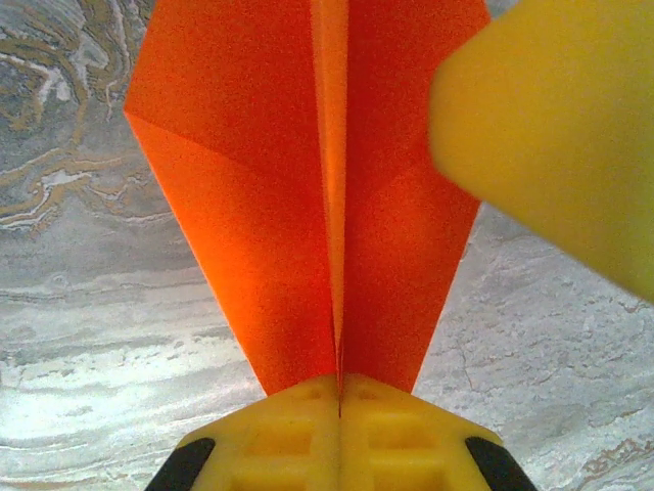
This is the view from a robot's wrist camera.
Could you estimate how far pixel (53, 46) is from the camera? Answer: 3.9 inches
Could you estimate how far pixel (165, 456) is from the camera? Answer: 4.8 inches
Could you estimate how far pixel (181, 298) is from the camera? Answer: 4.6 inches
Could you estimate how far pixel (151, 281) is from the camera? Answer: 4.4 inches
Could you estimate how far pixel (26, 363) is from the camera? Answer: 4.3 inches
